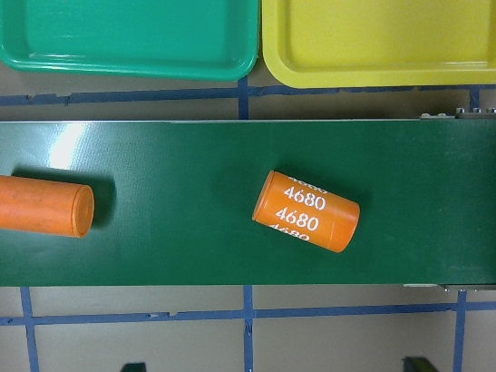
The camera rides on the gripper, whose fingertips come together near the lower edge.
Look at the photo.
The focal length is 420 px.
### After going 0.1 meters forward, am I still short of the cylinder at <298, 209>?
yep

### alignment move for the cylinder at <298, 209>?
0.035 meters right, then 0.044 meters up

